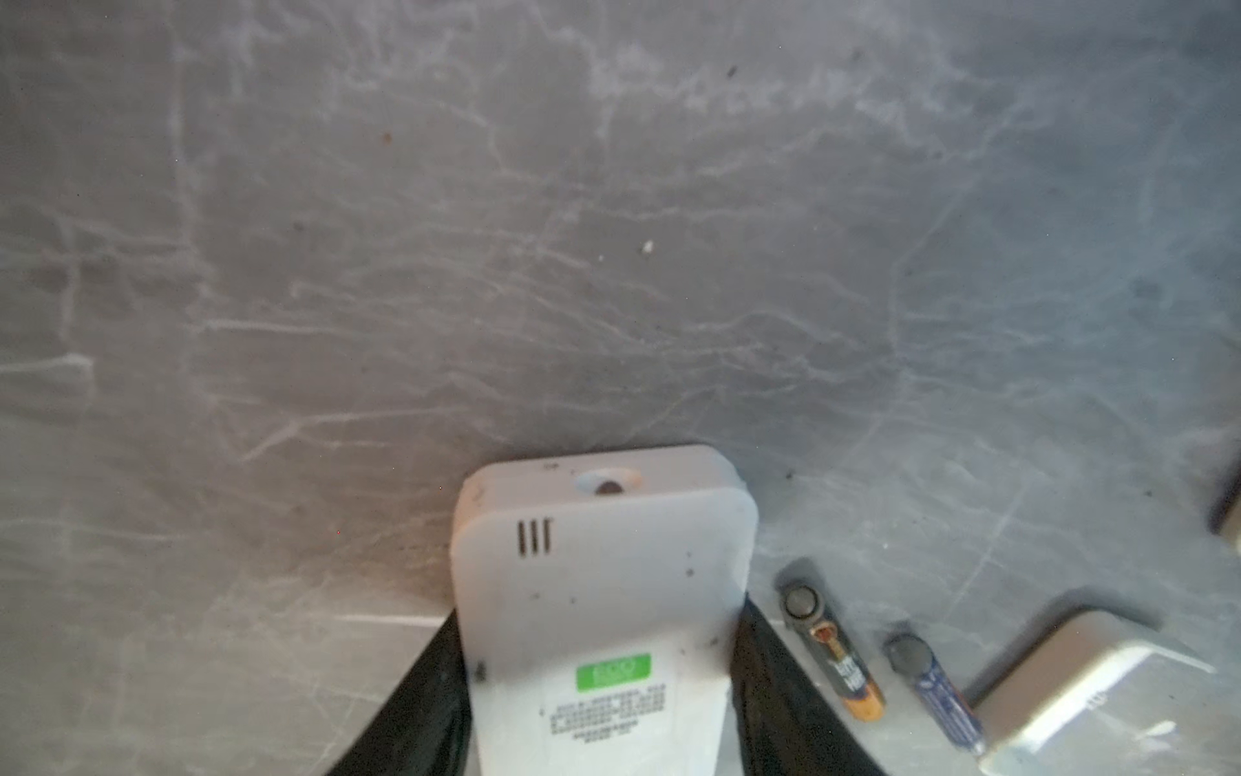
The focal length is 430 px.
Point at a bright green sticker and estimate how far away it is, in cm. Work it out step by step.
Location: (627, 669)
Endpoints: (576, 680), (651, 665)
Span in the image = sqrt((651 - 576)^2 + (680 - 665)^2) = 76 px
Actual span: about 1.5 cm
Distance from the camera = focal length * actual span / span in the image = 430 * 1.5 / 76 = 8.5 cm
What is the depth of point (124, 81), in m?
0.062
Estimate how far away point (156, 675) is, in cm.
10.4
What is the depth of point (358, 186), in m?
0.068
